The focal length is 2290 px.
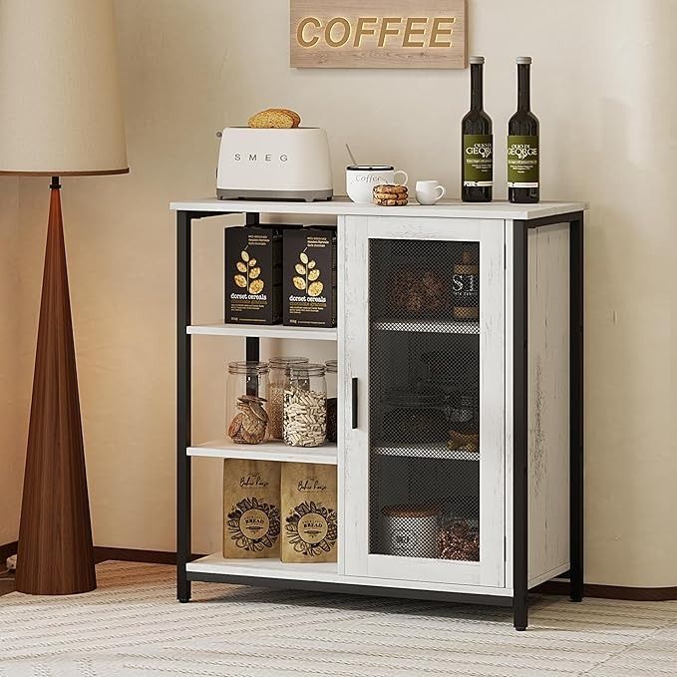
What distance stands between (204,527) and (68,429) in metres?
0.71

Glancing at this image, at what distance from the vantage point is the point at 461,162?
5.89 meters

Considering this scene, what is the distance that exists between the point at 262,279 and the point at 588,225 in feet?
2.77

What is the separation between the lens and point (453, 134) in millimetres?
5980

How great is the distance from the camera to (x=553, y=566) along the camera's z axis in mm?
5699

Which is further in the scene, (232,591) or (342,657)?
(232,591)

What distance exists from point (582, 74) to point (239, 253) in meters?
0.98

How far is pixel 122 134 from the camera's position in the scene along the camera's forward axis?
5.96 m

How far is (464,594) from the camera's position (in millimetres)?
5410

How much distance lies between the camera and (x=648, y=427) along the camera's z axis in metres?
5.82

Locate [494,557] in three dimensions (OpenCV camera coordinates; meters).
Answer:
(0.36, 0.51, 5.36)

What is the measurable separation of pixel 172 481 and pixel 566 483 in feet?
4.18

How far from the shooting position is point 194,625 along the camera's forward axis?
5.50 m

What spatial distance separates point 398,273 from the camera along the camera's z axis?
5.42 meters

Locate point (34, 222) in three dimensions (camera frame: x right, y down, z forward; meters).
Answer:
(-0.88, -0.33, 6.62)

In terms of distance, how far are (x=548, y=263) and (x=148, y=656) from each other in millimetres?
1354

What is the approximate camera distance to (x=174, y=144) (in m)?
6.36

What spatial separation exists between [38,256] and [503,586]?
1968mm

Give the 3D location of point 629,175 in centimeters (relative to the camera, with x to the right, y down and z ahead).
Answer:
(73, -41, 576)
